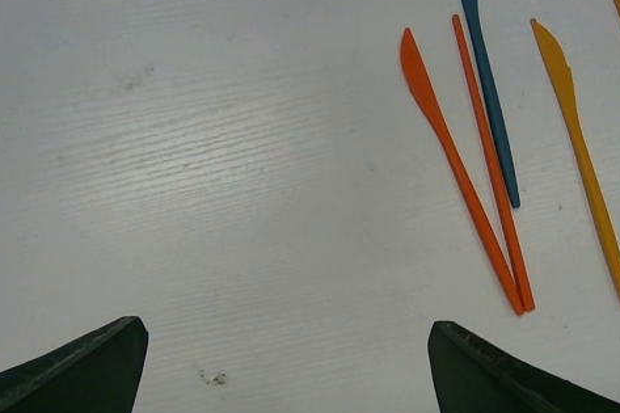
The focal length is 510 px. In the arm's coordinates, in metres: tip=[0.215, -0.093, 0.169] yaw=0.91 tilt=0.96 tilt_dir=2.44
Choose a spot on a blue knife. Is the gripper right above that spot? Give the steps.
Blue knife: at (489, 98)
Where the gripper would land: (283, 319)
Offset right in the image ≈ 0.124 m
Offset up in the image ≈ 0.133 m
Image right, in the arm's axes = (cos(yaw), sin(yaw)) = (cos(0.91), sin(0.91)) = (0.614, 0.790)
Image up, in the arm's axes = (-sin(yaw), cos(yaw)) = (-0.790, 0.614)
Move = offset right · image right + offset up · image up = 0.124 · (0.614, 0.790) + 0.133 · (-0.790, 0.614) = (-0.029, 0.180) m
Target = tip + move = (0.215, -0.093) + (-0.029, 0.180) = (0.186, 0.087) m
Length of the move = √((-0.029)² + 0.180²) = 0.182 m
Lined up (within 0.02 m)? 0.182 ≥ 0.02, so no
